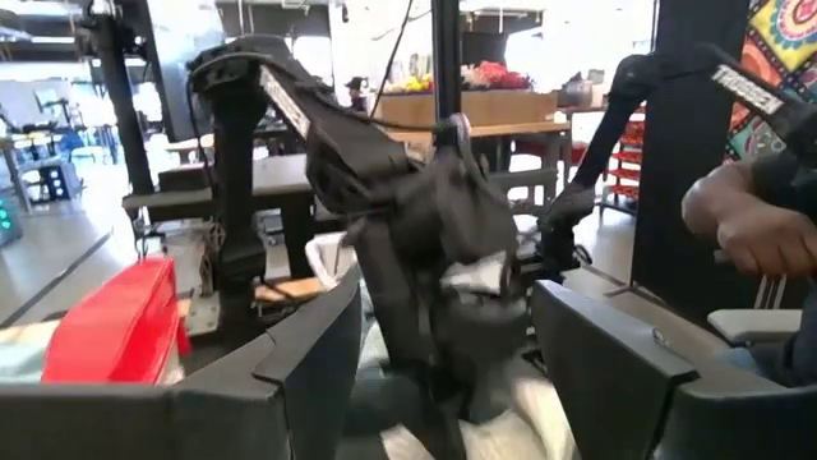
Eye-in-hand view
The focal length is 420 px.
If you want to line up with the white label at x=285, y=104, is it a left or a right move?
left

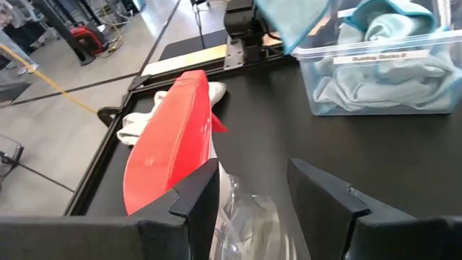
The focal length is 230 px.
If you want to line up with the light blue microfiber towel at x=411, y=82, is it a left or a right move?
right

